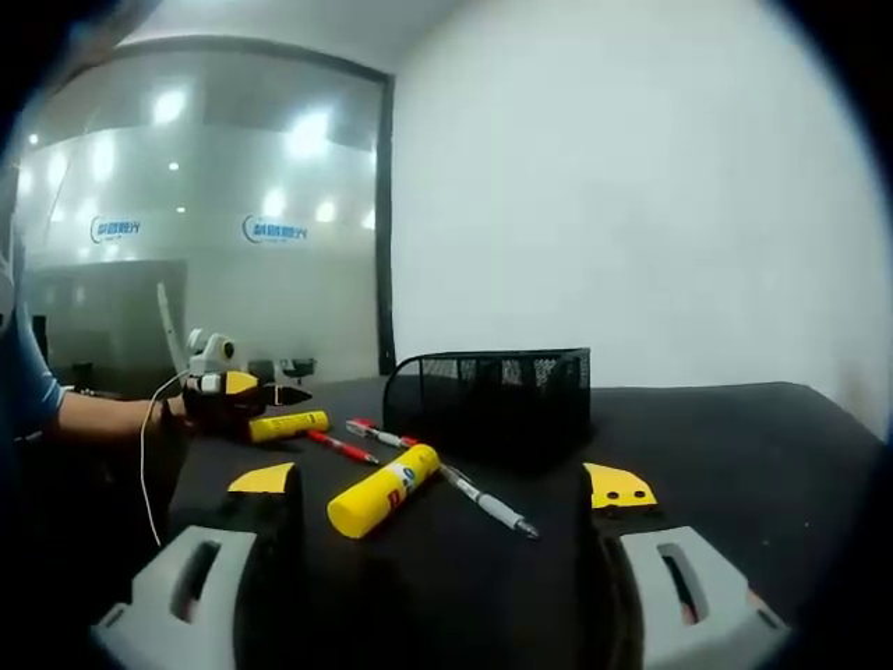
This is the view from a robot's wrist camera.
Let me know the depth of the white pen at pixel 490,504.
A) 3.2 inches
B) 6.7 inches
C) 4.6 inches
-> B)
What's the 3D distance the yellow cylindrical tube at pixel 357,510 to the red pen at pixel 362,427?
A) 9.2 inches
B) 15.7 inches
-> A)
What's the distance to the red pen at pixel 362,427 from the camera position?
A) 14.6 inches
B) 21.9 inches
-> A)
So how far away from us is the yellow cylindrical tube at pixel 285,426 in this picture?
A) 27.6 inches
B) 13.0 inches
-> B)
